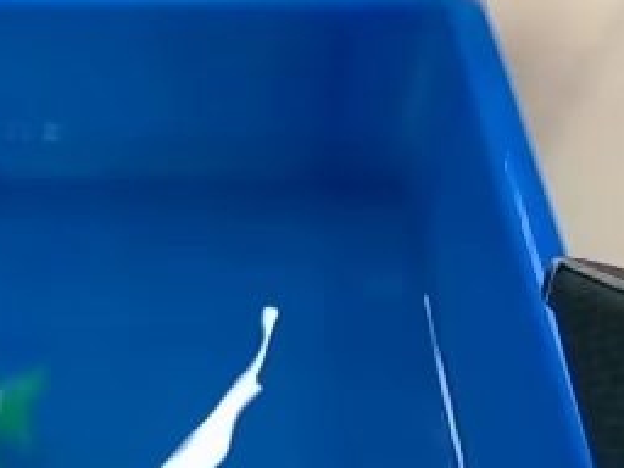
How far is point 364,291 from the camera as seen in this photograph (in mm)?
268

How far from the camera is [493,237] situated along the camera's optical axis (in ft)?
0.739

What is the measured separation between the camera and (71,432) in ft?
0.744

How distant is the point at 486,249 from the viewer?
0.230 metres

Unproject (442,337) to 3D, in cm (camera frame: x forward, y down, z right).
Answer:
(25.5, 2.7, 3.3)

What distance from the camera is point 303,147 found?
0.288 m

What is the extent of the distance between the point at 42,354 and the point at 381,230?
10.4cm

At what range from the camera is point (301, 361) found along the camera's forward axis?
249 mm

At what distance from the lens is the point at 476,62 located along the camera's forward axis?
254 millimetres

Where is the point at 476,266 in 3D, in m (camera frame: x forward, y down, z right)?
(0.235, 0.008, 0.038)

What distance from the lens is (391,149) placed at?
292mm

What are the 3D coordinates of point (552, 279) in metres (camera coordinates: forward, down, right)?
(0.105, 0.005, 0.025)

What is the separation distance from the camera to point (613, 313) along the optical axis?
0.092 meters
